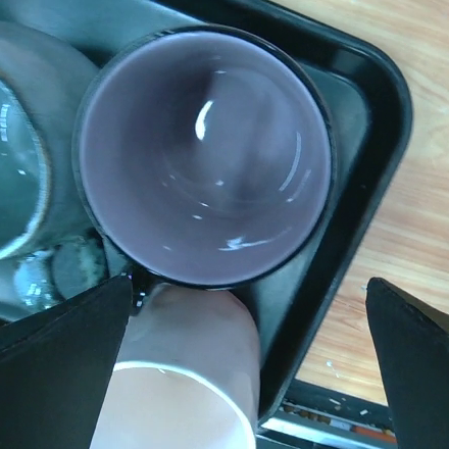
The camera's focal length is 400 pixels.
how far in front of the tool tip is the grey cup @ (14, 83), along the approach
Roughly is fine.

Around 0.04 metres.

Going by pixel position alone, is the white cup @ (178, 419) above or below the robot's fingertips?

Below.

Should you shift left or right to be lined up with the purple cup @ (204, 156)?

Left.

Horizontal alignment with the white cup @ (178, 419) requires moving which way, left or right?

Left.

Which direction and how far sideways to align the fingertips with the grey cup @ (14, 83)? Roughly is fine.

0.07 metres left.

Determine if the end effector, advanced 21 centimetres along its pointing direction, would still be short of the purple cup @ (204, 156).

No.

